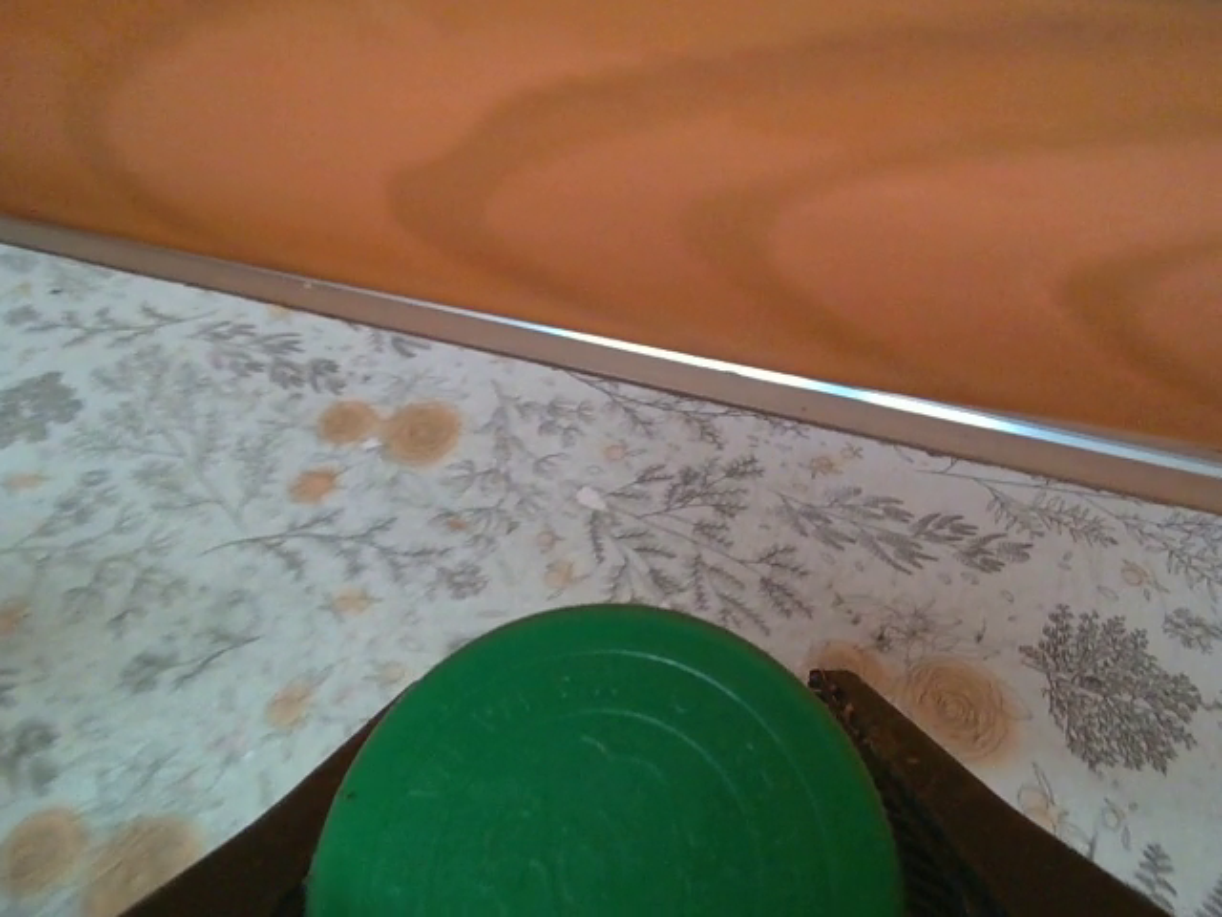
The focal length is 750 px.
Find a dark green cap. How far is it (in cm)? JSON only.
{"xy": [608, 767], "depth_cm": 6.2}
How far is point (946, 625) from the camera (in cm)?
29.1
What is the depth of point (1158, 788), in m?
0.252
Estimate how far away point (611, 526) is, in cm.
32.6
